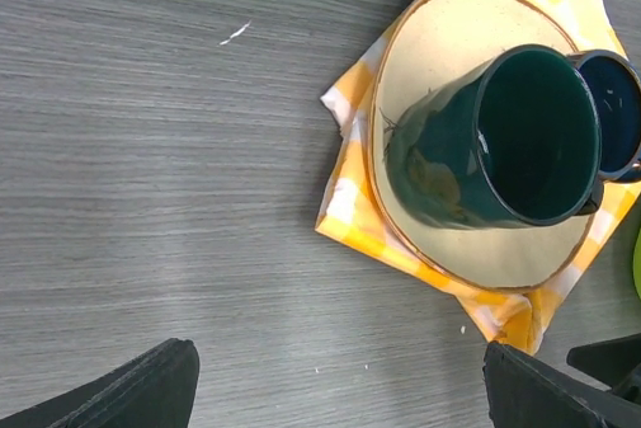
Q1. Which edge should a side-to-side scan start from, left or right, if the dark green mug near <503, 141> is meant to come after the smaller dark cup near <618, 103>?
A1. Right.

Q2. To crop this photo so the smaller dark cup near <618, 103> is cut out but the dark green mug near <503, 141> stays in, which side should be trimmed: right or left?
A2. Right.

